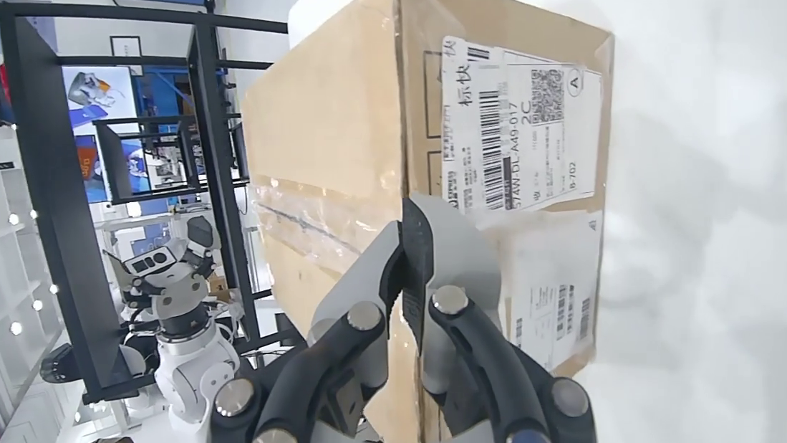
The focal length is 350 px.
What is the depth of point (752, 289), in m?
0.177
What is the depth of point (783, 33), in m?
0.151
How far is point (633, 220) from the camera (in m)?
0.224
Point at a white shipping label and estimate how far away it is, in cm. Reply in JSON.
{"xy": [514, 135], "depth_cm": 17.0}
